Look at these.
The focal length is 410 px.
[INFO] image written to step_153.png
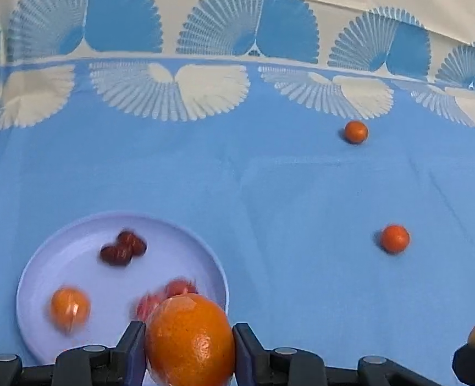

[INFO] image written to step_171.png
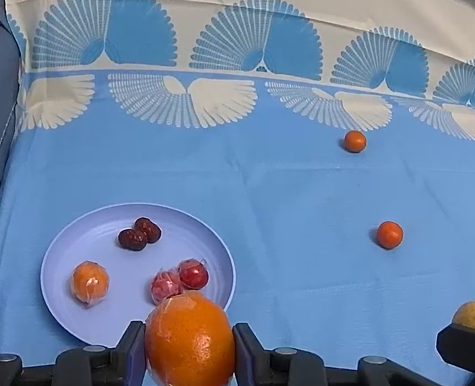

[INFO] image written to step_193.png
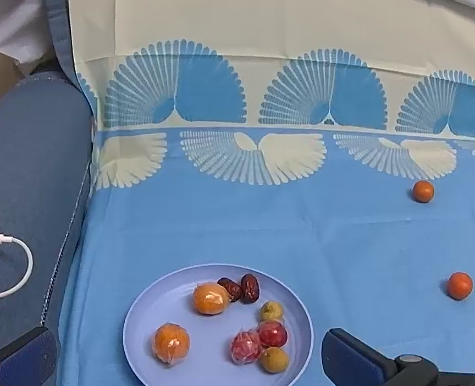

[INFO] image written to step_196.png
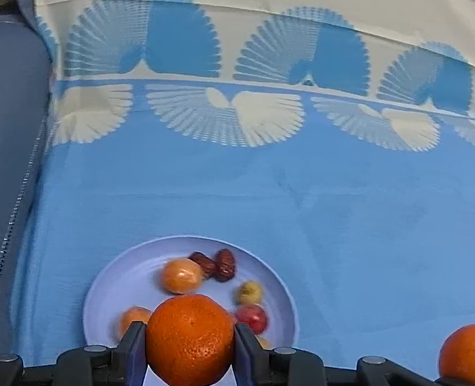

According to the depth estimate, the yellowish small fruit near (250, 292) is 40.0 cm from the camera.
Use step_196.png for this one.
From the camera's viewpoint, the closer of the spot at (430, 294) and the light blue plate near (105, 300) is the light blue plate near (105, 300).
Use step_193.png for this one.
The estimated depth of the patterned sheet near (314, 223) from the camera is 61.3 cm.
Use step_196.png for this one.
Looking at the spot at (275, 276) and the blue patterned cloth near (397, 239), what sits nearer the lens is the spot at (275, 276).
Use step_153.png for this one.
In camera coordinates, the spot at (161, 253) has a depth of 42.5 cm.
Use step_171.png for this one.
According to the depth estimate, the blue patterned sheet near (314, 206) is 56.3 cm from the camera.
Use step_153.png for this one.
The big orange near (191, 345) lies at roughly 13.0 cm from the camera.
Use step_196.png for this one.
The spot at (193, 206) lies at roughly 52.1 cm from the camera.
